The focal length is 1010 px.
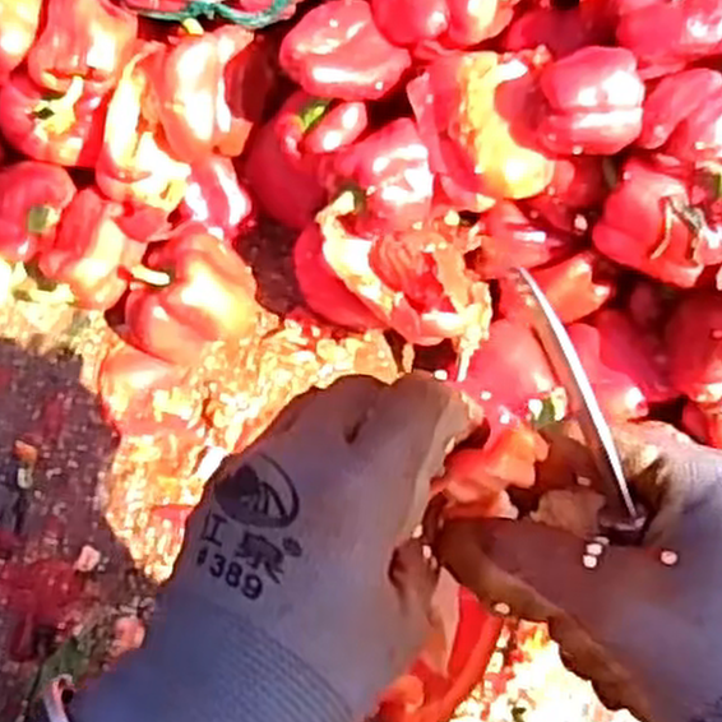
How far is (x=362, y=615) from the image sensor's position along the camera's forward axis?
11.13 inches

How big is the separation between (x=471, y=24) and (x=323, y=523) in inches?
20.47

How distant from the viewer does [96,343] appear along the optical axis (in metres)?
0.825

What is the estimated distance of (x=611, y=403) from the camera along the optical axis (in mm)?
758

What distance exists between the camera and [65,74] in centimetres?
77.3

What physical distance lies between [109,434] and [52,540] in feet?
0.303

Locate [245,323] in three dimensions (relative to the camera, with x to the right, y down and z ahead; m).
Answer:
(-0.097, -0.031, 0.826)

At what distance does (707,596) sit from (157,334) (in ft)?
1.889

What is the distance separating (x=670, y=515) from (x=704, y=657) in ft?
0.138

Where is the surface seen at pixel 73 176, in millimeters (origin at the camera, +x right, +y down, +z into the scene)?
(-247, -158, 837)

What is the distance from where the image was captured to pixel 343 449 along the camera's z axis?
0.955 feet

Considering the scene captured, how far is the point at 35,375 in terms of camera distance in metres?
0.815

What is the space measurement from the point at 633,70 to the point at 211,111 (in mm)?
319

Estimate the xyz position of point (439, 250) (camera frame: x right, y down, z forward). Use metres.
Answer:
(0.053, -0.080, 0.740)

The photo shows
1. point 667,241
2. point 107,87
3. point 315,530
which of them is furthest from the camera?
point 107,87

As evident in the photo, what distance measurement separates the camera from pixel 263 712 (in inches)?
10.78

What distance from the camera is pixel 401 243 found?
0.750 m

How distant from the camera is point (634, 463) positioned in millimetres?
311

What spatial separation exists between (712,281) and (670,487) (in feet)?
1.436

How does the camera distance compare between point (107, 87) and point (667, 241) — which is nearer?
point (667, 241)

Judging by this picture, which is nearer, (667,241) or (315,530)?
(315,530)

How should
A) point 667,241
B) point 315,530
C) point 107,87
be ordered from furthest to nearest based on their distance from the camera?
point 107,87
point 667,241
point 315,530
